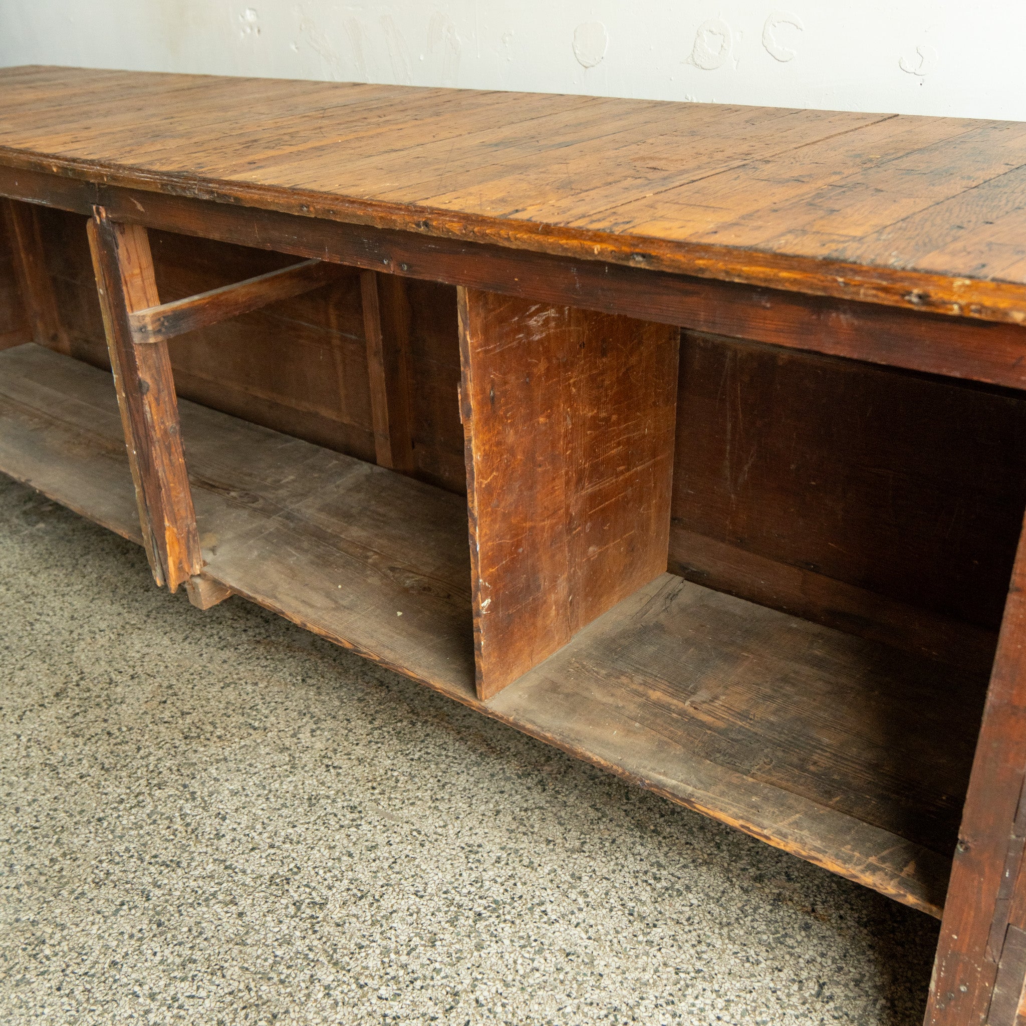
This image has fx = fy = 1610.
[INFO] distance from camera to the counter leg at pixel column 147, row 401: 2.73 meters
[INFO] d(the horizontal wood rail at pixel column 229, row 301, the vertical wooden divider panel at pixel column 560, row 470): 0.68 meters
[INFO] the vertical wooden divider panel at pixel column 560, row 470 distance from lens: 2.51 meters
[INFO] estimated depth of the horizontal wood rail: 2.76 meters
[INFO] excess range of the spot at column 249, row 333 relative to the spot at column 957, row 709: 1.02 meters
